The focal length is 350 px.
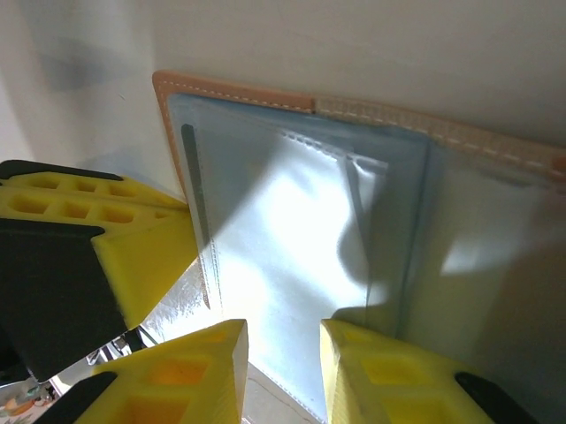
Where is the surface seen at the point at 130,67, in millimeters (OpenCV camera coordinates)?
(-53, -50, 120)

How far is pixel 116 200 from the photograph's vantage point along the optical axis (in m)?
0.117

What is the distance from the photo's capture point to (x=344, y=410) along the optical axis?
0.214 ft

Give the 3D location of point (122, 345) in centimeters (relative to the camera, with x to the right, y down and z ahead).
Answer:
(-14.7, 12.4, 32.0)

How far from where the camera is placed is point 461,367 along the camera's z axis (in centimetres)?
6.6

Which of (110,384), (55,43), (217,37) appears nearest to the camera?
(110,384)

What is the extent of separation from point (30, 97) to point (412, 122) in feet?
0.798

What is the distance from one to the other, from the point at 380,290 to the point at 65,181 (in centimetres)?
11.2

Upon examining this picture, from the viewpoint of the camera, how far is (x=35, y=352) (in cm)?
10.3

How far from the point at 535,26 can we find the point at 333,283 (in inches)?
2.59

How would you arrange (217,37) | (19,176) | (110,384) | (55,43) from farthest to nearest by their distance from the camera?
(55,43) → (19,176) → (217,37) → (110,384)

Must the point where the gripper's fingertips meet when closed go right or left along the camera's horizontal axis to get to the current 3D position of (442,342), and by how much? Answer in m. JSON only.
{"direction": "right", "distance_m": 0.035}

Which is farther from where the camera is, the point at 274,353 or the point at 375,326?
the point at 274,353

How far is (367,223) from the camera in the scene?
7.5 cm

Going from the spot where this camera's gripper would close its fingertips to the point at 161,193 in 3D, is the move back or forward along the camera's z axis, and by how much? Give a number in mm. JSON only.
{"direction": "forward", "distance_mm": 38}

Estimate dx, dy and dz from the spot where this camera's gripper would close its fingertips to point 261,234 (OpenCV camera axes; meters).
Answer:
(-0.007, -0.027, 0.008)

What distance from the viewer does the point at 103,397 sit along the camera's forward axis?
56 mm

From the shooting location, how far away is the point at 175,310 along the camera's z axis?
0.669ft

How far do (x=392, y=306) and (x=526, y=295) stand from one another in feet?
0.092

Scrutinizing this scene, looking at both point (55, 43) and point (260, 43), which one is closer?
point (260, 43)

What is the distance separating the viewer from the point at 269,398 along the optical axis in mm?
165

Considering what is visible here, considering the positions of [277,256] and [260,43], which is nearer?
[260,43]

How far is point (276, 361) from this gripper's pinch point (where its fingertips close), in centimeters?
5.0

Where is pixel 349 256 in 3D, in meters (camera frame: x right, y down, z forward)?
(0.016, 0.011, 0.083)

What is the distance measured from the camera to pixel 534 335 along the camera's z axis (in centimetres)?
6.3

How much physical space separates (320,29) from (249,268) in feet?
0.246

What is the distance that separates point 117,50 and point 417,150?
0.111m
